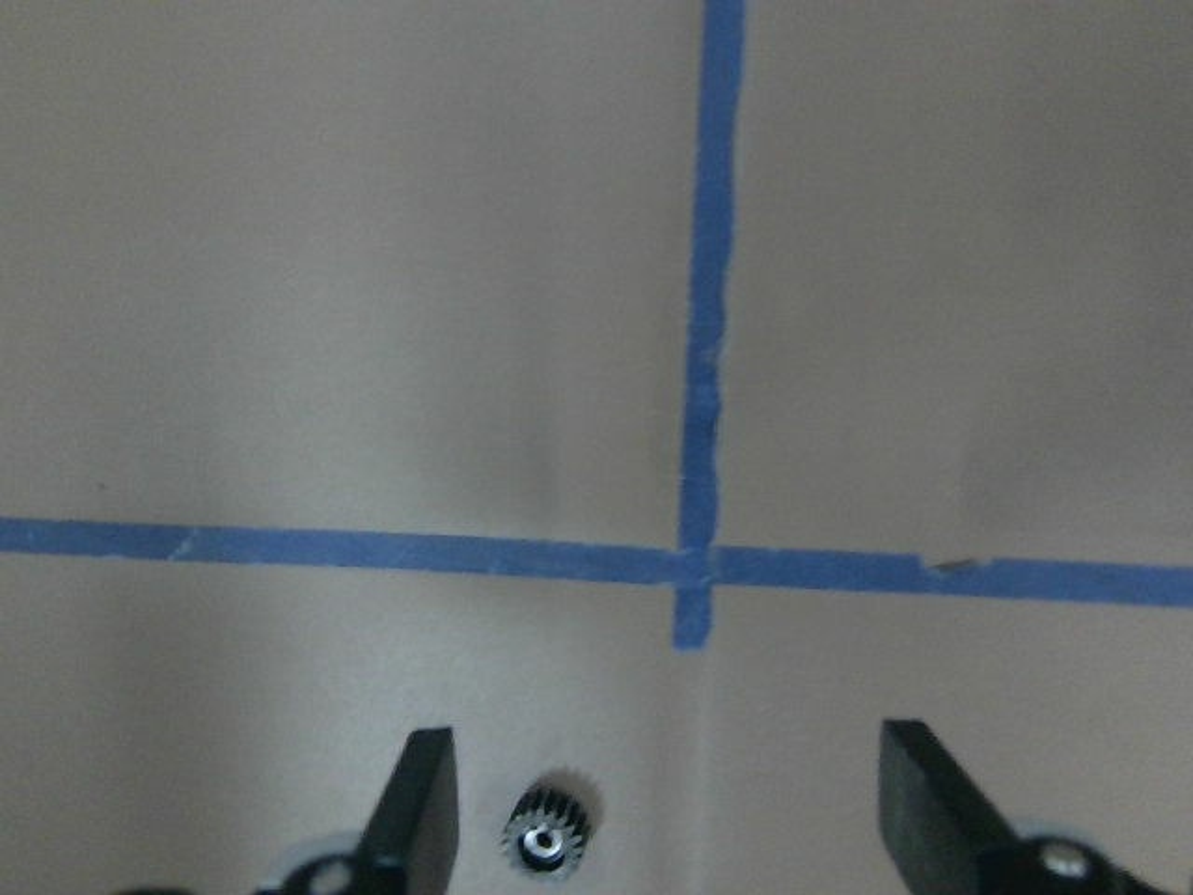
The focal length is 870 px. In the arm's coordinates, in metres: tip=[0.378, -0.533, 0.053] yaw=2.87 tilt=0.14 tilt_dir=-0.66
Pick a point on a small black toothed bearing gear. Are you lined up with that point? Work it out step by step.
Small black toothed bearing gear: at (545, 839)
Going straight down, the gripper lands at: (680, 655)
Error right in the image ~ -0.038 m
Error up in the image ~ -0.051 m
Image right, in the arm's axes = (cos(yaw), sin(yaw)) = (cos(2.87), sin(2.87)) = (-0.963, 0.268)
Image up, in the arm's axes = (-sin(yaw), cos(yaw)) = (-0.268, -0.963)
Move = error right * image right + error up * image up = -0.038 * (-0.963, 0.268) + (-0.051) * (-0.268, -0.963) = (0.050, 0.039) m
Target = tip + move = (0.378, -0.533) + (0.050, 0.039) = (0.428, -0.494) m
Distance to move = sqrt(0.050**2 + 0.039**2) = 0.063 m
Lined up (within 0.02 m)? 0.063 >= 0.02, so no
